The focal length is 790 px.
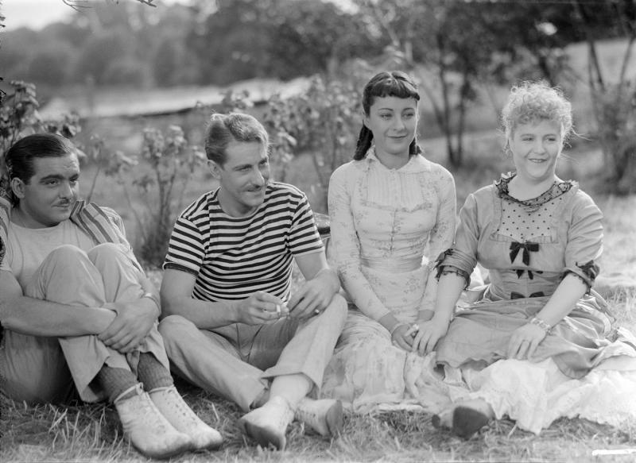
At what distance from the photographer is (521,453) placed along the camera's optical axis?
2.27 meters

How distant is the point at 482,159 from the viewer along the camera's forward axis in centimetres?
808

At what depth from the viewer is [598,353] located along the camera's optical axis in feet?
8.51

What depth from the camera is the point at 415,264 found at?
3031mm

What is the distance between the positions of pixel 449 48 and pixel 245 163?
571 centimetres

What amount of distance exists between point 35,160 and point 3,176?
2.16 feet

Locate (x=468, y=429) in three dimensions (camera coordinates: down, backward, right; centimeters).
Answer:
(58, -232, 44)

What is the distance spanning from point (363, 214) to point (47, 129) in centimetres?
203

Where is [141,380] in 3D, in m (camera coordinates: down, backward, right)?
(0.47, -2.50, -0.56)

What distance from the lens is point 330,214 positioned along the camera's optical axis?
3.06m

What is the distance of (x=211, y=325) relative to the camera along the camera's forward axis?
2.71 m

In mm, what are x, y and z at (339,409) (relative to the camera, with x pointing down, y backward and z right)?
(548, -2422, 65)

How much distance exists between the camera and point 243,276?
9.48ft

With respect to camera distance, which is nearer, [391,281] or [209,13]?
[391,281]

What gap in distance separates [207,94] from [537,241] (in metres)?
15.3

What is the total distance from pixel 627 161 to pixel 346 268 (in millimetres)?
4506

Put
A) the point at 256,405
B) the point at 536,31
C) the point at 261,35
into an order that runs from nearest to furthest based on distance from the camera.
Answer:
the point at 256,405 → the point at 536,31 → the point at 261,35

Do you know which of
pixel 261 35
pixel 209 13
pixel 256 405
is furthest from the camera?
pixel 209 13

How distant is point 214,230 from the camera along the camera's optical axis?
2.82 m

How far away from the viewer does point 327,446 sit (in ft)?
7.86

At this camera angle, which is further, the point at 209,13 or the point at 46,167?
the point at 209,13

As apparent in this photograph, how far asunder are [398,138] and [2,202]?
1.42m

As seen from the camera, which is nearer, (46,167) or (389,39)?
(46,167)
